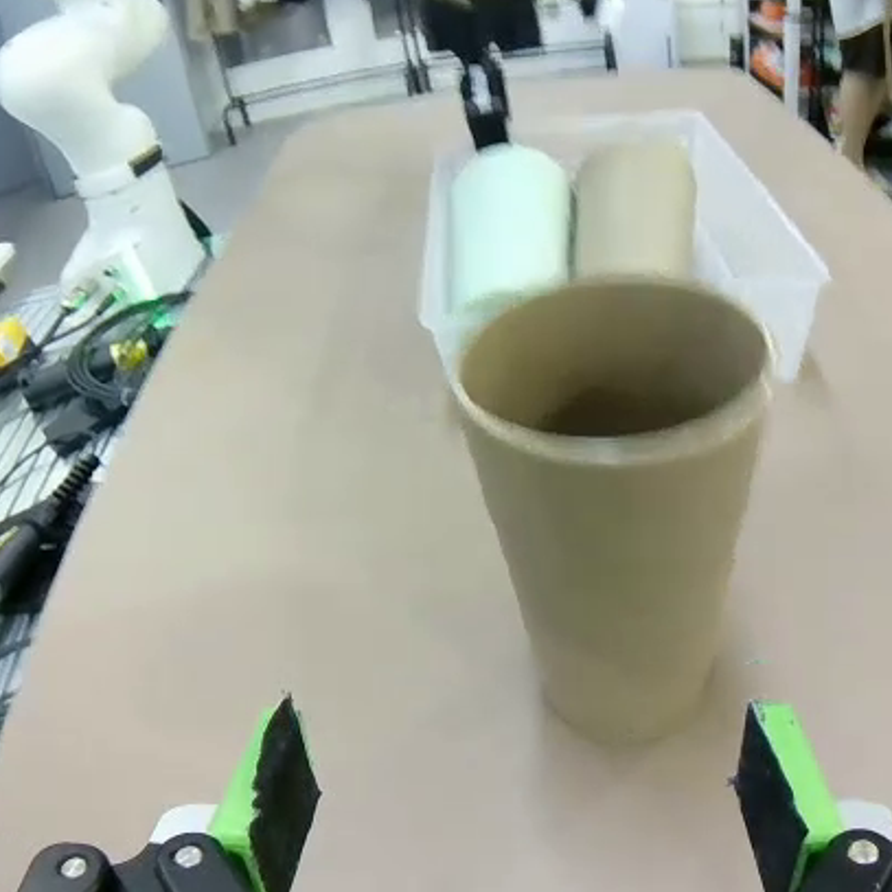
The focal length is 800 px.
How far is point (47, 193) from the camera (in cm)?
375.9
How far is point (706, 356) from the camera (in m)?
0.227
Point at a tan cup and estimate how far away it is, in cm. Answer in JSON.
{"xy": [612, 397], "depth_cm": 25.1}
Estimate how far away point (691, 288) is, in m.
0.221
